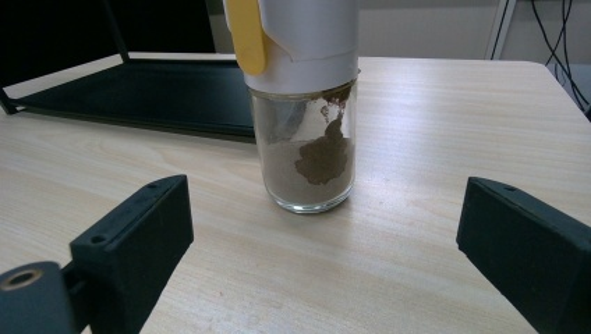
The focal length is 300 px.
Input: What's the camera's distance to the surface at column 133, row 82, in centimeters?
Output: about 42.3 centimeters
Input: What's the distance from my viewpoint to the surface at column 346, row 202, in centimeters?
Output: about 18.8 centimeters
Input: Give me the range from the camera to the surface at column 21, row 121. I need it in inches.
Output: about 14.1 inches
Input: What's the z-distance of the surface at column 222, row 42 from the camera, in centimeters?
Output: about 176.5 centimeters
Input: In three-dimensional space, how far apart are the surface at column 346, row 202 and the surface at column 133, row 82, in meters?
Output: about 0.377 meters
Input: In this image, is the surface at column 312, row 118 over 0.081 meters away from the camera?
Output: yes
